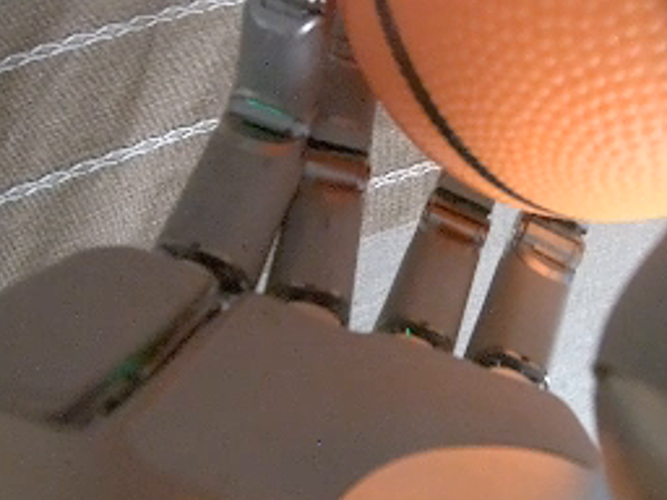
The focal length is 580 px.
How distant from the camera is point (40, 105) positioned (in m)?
0.619

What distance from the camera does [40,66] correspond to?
0.611 meters

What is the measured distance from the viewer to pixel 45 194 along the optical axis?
2.089 feet

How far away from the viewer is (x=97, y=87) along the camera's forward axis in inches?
24.35

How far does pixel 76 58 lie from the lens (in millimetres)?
611

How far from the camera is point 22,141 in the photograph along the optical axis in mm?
626

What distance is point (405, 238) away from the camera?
0.677 meters

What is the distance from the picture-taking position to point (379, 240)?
676 millimetres

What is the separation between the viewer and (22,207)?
638 millimetres
